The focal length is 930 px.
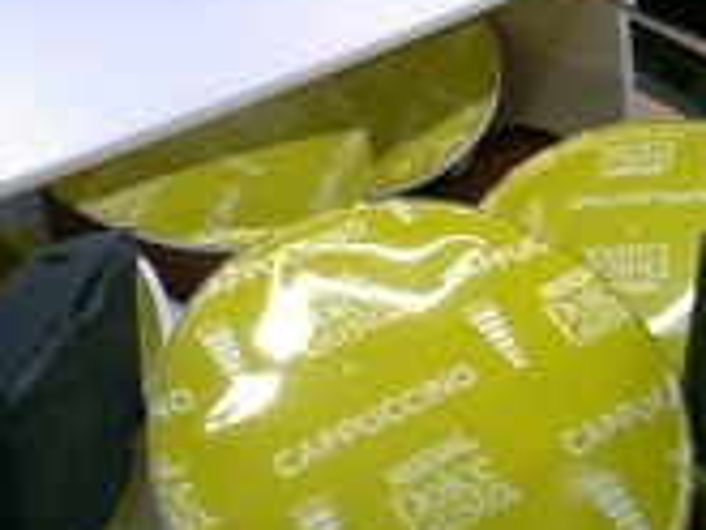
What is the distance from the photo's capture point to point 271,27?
5.15 inches

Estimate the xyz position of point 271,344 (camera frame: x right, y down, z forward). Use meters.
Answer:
(-0.007, 0.007, 0.085)

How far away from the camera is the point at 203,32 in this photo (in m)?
0.13

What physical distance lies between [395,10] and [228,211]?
0.04 metres

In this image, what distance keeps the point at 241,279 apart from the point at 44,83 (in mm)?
51

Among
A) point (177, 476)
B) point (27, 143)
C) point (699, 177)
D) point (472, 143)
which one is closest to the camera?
point (177, 476)

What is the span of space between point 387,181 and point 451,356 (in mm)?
75

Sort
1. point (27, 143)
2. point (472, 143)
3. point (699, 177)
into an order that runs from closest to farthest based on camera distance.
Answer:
point (27, 143)
point (699, 177)
point (472, 143)

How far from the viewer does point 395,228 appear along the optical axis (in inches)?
3.60

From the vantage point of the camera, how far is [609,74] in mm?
159

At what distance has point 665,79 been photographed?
14.9cm

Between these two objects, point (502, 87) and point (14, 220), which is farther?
point (502, 87)

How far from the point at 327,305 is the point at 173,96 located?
0.04 metres

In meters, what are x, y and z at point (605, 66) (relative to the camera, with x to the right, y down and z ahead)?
(0.043, -0.034, 0.159)

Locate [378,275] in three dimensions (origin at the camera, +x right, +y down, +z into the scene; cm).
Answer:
(0.2, 0.1, 8.9)

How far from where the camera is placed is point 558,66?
0.17m

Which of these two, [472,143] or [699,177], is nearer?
[699,177]

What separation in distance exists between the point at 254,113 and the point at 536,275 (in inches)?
2.38

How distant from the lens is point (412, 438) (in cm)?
8.1

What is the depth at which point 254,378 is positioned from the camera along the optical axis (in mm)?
83

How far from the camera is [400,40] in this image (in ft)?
0.43

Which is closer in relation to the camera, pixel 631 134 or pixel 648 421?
pixel 648 421

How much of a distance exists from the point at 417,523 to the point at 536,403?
0.01m
